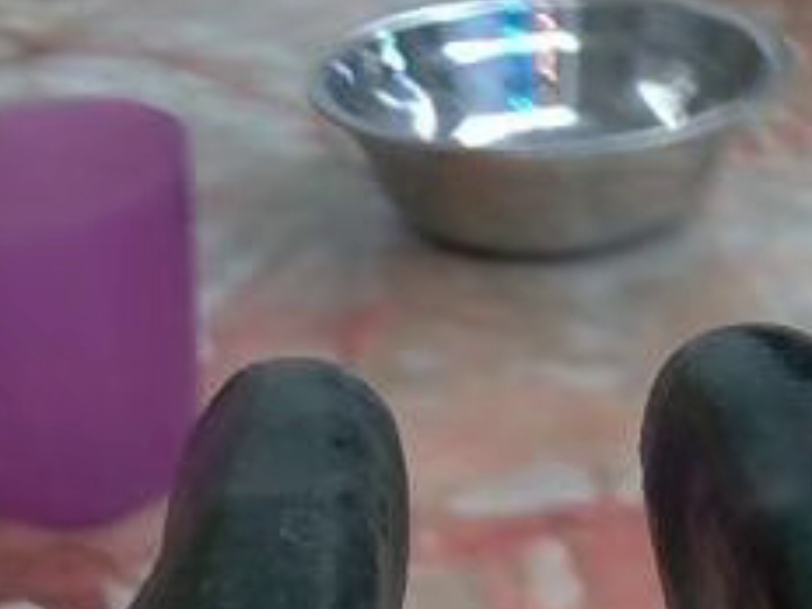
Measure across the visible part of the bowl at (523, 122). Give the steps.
True size ≈ 12.1 cm
Edge pixels: (330, 122), (747, 122)
Apparent size = 747 - 330 = 417 px
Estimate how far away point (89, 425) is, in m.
0.319
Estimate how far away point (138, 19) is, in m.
0.705
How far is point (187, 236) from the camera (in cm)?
32.5
